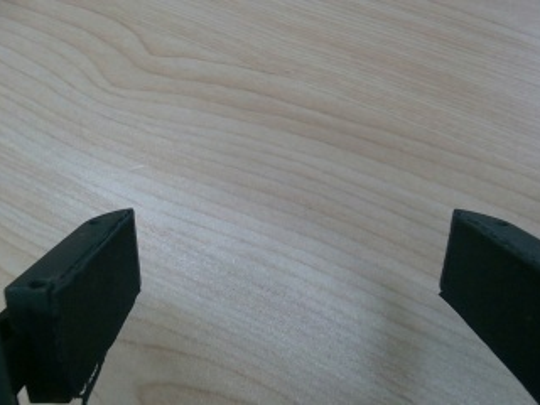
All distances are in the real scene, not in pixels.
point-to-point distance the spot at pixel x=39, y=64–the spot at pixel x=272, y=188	0.128 meters
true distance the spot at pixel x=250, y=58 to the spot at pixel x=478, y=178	0.110 meters
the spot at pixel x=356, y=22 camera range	0.185 meters
